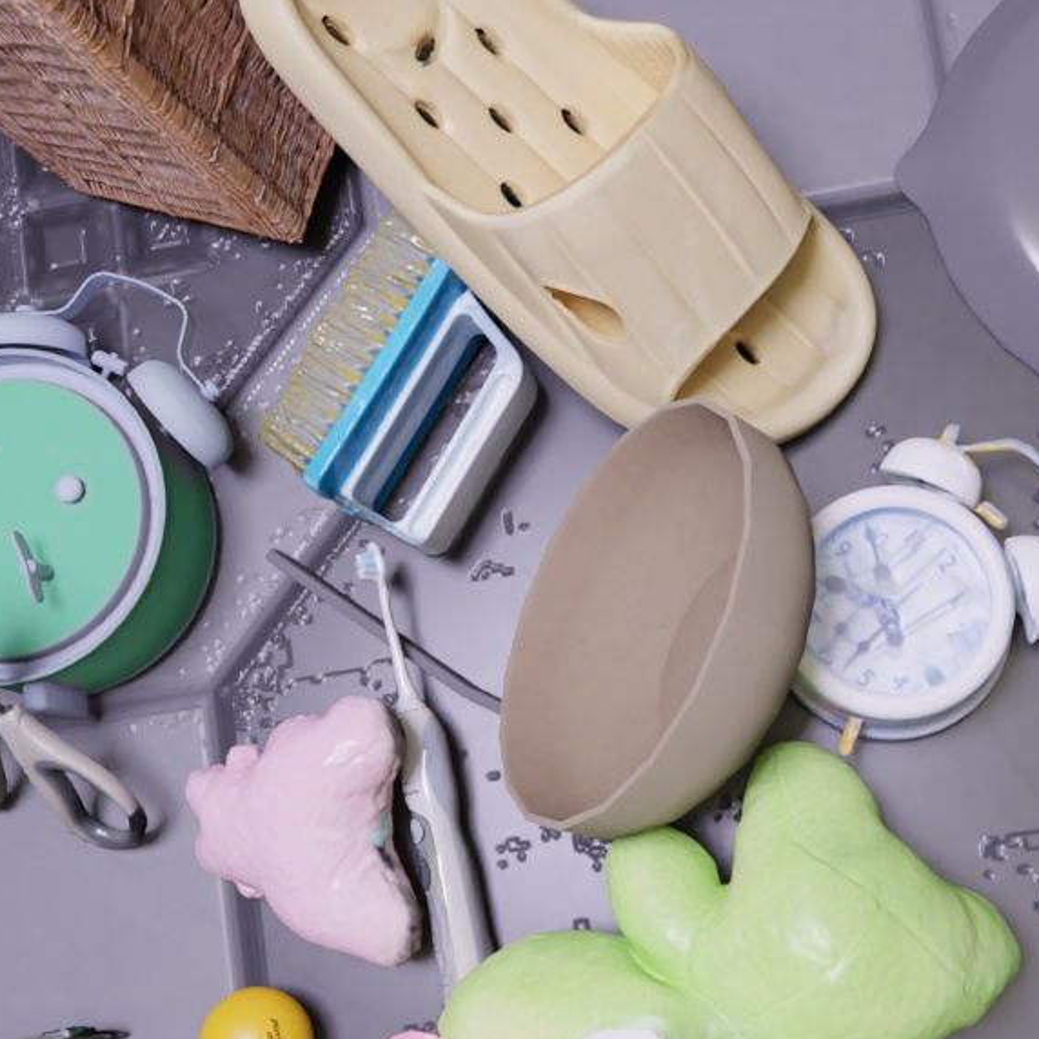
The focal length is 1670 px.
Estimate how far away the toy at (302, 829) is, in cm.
60.2
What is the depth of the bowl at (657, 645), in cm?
56.3
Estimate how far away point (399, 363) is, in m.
0.589
